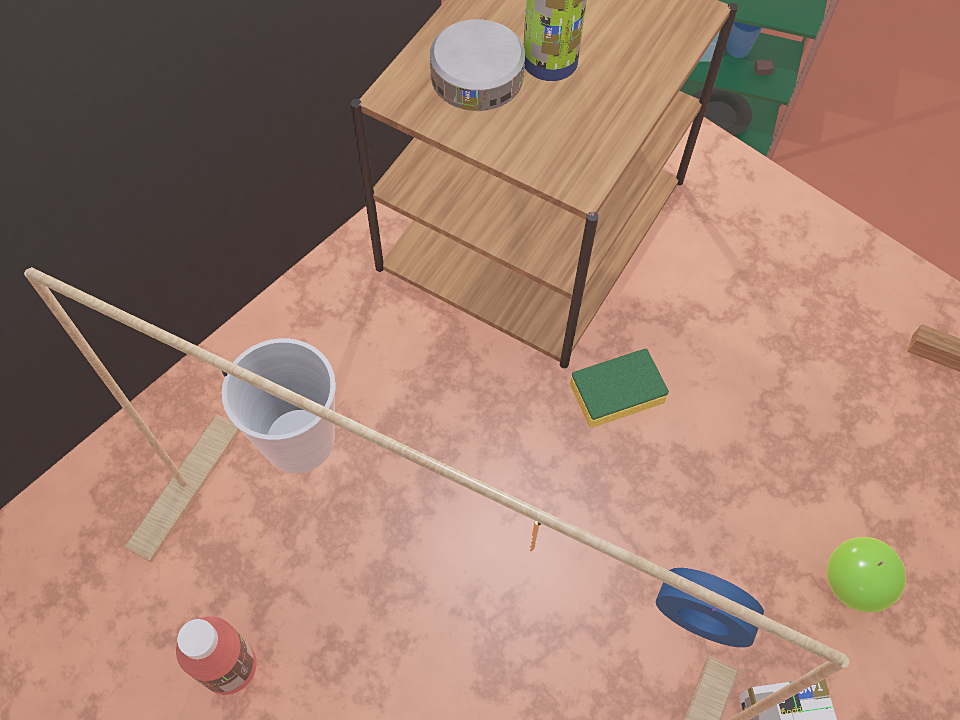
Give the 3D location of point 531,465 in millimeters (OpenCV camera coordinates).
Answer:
(53, 109, 1003)

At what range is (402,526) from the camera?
97.1cm

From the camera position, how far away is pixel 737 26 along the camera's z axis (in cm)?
209.9

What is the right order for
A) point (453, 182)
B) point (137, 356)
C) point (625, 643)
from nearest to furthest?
point (625, 643)
point (453, 182)
point (137, 356)

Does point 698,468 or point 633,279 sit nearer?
point 698,468

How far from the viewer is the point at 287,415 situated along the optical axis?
0.693 m

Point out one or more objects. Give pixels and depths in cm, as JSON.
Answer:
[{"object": "bottle", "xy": [215, 655], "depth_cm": 80.9}, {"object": "cup", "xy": [279, 415], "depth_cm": 69.1}]

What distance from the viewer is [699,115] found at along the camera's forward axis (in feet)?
3.500

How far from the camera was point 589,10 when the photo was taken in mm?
934

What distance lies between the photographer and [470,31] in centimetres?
87.0

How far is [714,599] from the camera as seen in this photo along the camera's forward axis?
0.535 metres

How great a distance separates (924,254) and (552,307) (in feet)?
4.480

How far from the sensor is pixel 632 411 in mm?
1022

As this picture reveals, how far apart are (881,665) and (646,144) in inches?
22.23

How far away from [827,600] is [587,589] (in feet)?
0.764

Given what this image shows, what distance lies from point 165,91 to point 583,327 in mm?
571

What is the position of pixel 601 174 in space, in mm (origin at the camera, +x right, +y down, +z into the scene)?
(105, -161, 841)

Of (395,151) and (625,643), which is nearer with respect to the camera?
(625,643)
